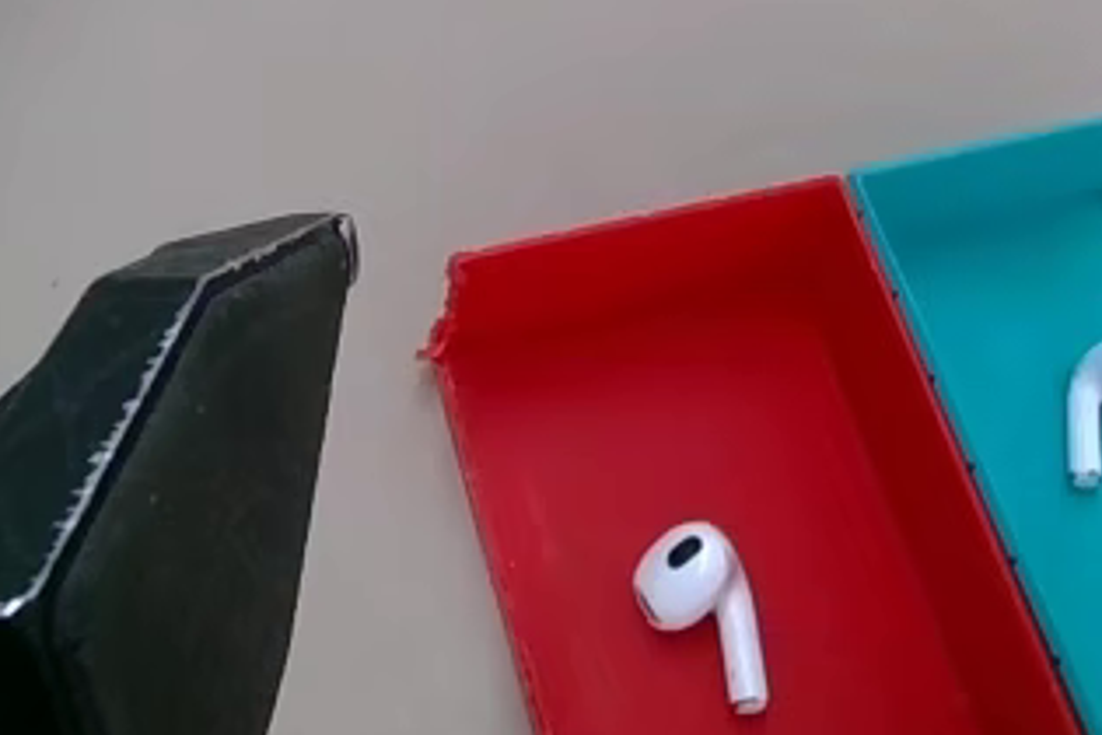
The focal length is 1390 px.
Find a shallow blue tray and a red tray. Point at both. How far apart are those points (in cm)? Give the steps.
Shallow blue tray: pixel (1016, 260), depth ≈ 27.3 cm
Red tray: pixel (697, 362), depth ≈ 24.9 cm
Difference across the image ≈ 6.5 cm
Depth difference = 27.3 − 24.9 = 2.4 cm
Distance = √(difference across the image² + depth difference²) = √(6.5² + 2.4²) = 6.9 cm
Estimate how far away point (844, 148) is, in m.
0.283
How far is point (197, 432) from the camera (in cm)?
7.0
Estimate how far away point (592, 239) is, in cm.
22.8
